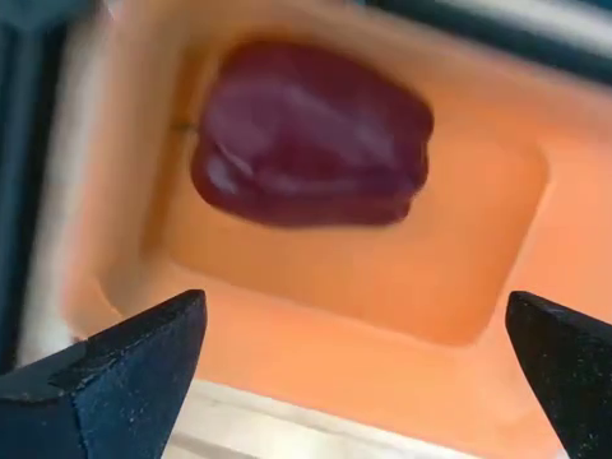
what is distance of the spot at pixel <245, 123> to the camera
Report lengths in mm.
135

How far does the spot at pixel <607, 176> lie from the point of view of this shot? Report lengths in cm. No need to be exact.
19

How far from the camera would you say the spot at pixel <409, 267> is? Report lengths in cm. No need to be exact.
20

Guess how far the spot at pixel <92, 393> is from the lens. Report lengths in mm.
63

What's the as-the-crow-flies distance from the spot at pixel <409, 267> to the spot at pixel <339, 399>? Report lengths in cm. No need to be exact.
8

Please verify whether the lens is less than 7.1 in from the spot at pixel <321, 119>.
yes

